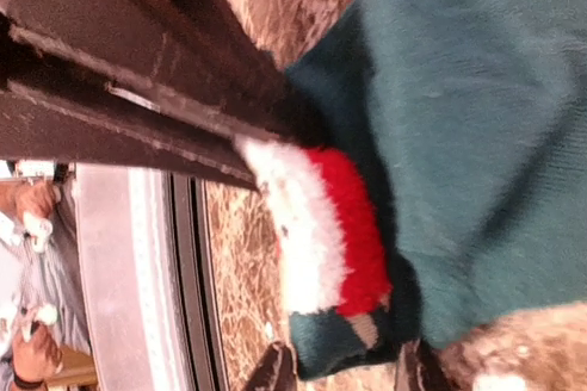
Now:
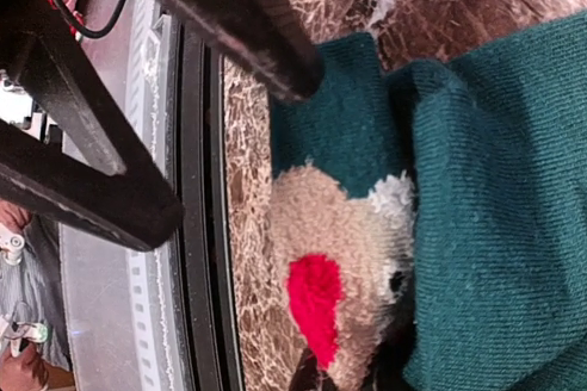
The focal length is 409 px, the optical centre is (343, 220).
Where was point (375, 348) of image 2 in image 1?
moved
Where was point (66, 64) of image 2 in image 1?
moved
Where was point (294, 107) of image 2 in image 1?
moved
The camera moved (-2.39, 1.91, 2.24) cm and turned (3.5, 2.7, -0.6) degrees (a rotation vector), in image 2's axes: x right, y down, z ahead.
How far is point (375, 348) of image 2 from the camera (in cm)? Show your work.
Same point in image 1: it moved, so can't triangulate
Depth ≈ 7.2 cm
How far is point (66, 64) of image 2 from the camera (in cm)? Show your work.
Same point in image 1: it moved, so can't triangulate
Depth ≈ 7.1 cm
